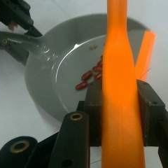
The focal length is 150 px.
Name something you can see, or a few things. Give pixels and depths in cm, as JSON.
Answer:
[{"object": "spatula", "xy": [118, 87], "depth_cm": 8.9}, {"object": "beans", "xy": [87, 78], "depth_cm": 21.0}, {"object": "pan", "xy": [54, 84], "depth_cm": 22.4}]

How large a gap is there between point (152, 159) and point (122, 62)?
10.7cm

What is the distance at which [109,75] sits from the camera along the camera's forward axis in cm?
9.5

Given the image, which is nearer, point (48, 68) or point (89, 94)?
point (89, 94)

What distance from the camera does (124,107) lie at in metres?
0.082

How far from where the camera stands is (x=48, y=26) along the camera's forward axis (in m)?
0.304

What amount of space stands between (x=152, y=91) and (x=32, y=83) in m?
0.153

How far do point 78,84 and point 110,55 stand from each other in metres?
0.105

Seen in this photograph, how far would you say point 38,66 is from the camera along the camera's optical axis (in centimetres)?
22.0

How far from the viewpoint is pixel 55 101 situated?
20.0cm

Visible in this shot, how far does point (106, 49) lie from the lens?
116 mm

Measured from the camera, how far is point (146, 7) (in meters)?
0.262

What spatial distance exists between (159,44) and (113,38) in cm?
12.9

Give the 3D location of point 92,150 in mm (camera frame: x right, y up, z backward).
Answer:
(9, -71, -163)

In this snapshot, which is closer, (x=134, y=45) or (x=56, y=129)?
(x=56, y=129)

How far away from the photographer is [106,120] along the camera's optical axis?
0.264 feet

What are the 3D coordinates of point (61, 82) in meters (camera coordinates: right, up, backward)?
(-0.031, 0.002, -0.223)

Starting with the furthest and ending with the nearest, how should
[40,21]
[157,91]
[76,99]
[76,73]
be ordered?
[40,21] > [76,73] > [76,99] > [157,91]
